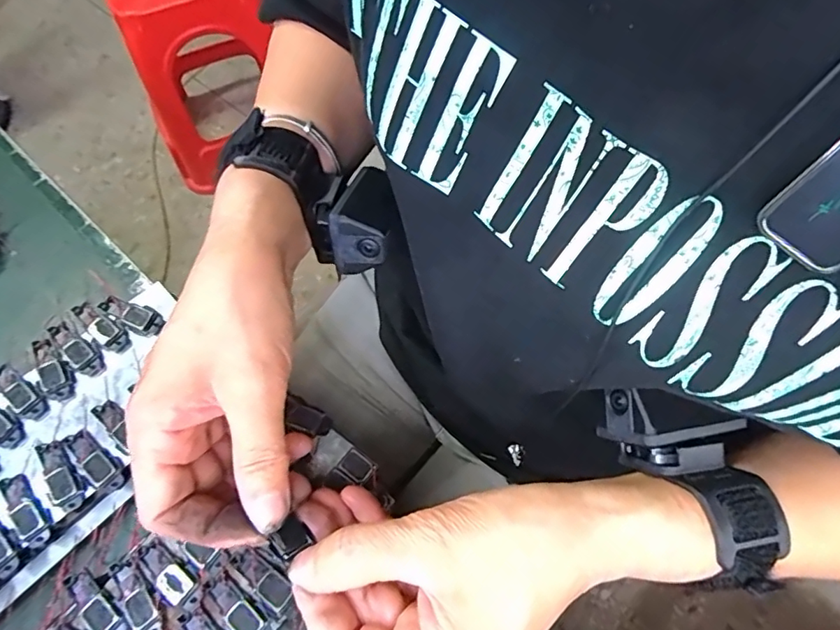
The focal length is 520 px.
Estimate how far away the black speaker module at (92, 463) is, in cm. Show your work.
Edges: (69, 437), (111, 483)
Actual size ≈ 3.3 cm
Size in the image = √((111 − 69)² + (483 − 437)²) = 62 px
Depth = focal length × actual size ÷ size in the image = 520 × 3.3 ÷ 62 = 27.7 cm
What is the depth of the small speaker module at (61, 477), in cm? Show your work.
Edges: (46, 444), (73, 510)
Actual size ≈ 3.8 cm
Size in the image = √((73 − 46)² + (510 − 444)²) = 71 px
Depth = focal length × actual size ÷ size in the image = 520 × 3.8 ÷ 71 = 27.8 cm
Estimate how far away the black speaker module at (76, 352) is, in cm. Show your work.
Edges: (52, 326), (99, 373)
Actual size ≈ 3.8 cm
Size in the image = √((99 − 52)² + (373 − 326)²) = 66 px
Depth = focal length × actual size ÷ size in the image = 520 × 3.8 ÷ 66 = 29.9 cm
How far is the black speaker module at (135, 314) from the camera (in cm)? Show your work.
Edges: (99, 303), (158, 332)
Actual size ≈ 3.9 cm
Size in the image = √((158 − 99)² + (332 − 303)²) = 66 px
Depth = focal length × actual size ÷ size in the image = 520 × 3.9 ÷ 66 = 30.7 cm
